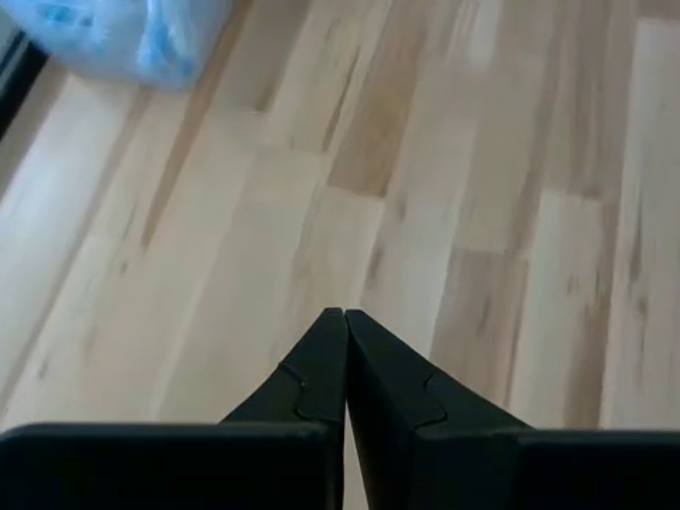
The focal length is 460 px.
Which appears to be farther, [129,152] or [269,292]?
[129,152]

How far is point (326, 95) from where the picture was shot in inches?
12.36

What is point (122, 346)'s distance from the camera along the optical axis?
0.257 m

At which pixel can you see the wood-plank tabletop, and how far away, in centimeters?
(527,213), 28.0 centimeters

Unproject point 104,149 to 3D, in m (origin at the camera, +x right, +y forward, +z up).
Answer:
(-0.163, 0.304, 0.073)

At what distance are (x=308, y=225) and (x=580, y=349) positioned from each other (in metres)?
0.164

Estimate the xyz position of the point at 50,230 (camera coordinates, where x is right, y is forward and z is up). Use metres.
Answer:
(-0.189, 0.284, 0.016)

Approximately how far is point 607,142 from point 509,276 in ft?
0.363

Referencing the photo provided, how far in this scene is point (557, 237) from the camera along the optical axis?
0.902ft

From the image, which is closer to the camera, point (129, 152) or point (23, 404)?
point (23, 404)

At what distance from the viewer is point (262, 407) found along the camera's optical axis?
0.062 m

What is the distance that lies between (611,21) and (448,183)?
170 millimetres

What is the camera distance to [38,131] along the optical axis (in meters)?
0.311

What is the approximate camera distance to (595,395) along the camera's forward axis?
24.4 cm

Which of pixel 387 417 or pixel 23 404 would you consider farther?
pixel 23 404

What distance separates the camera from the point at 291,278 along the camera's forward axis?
27.0 centimetres

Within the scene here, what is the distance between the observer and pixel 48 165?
0.301m

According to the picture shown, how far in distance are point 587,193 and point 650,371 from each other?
0.343 ft
